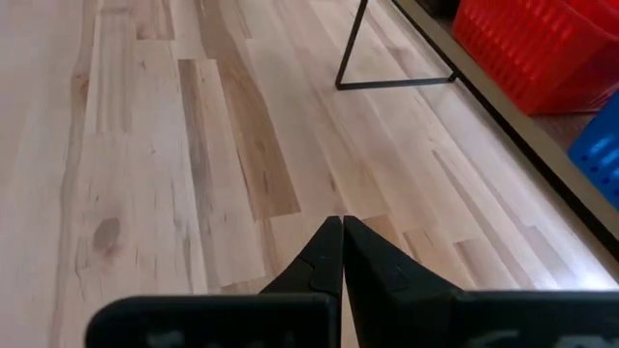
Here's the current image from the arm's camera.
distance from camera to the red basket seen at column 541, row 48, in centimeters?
16.3 cm.
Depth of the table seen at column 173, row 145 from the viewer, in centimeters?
29.8 cm.
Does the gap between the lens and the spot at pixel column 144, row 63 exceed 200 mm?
Yes.
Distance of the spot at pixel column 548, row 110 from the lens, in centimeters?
18.1 cm.
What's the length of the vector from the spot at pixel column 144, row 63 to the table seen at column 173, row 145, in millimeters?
131 mm.
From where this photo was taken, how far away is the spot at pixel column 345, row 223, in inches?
3.9 in.
